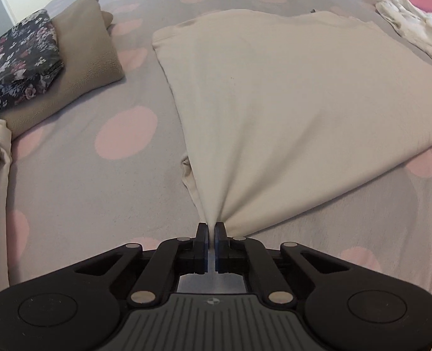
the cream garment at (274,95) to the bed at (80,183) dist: 0.207 m.
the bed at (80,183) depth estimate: 0.202 m.
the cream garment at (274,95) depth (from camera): 0.213 m.
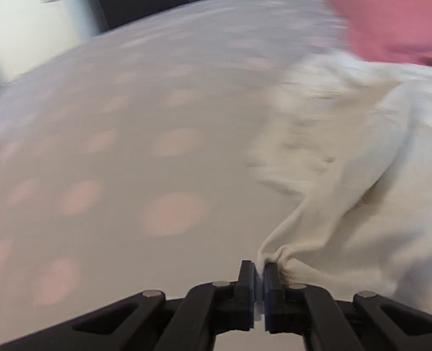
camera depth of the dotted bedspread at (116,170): 0.452 m.
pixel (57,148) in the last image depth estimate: 0.569 m.
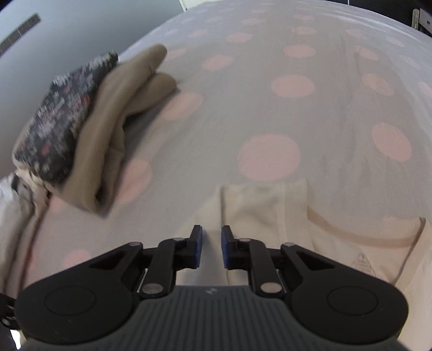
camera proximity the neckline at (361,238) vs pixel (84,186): The neckline at (361,238).
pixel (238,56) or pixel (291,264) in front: Pixel (291,264).
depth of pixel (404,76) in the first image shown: 0.260 m.
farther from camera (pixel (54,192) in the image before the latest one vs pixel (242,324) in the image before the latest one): Pixel (54,192) in the image before the latest one.
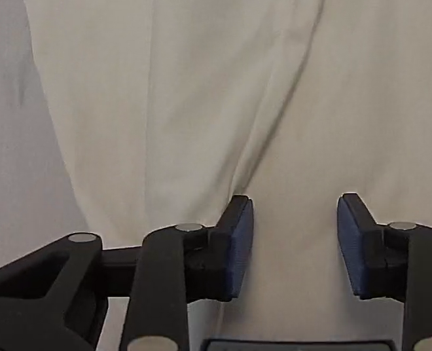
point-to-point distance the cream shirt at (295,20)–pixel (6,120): 0.126 m.
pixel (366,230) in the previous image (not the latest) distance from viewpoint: 0.167 m.
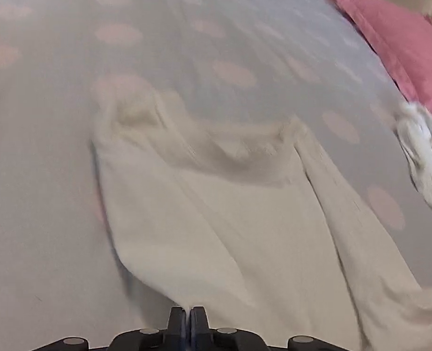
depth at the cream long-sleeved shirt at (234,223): 0.287 m.
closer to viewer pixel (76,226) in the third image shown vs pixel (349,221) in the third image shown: Pixel (349,221) in the third image shown.
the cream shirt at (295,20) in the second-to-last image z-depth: 0.179 m.
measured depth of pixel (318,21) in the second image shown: 0.748 m.
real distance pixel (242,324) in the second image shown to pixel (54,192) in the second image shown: 0.457 m.
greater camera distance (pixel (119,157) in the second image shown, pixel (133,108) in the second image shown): Pixel (133,108) in the second image shown.
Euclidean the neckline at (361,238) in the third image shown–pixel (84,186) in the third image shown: 0.320 m.
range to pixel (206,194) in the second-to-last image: 0.165 m.
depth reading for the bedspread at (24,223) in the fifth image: 0.221 m.
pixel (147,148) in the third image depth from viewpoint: 0.321 m.
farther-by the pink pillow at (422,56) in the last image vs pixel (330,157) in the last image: 0.406 m.
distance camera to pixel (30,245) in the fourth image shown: 0.181 m.
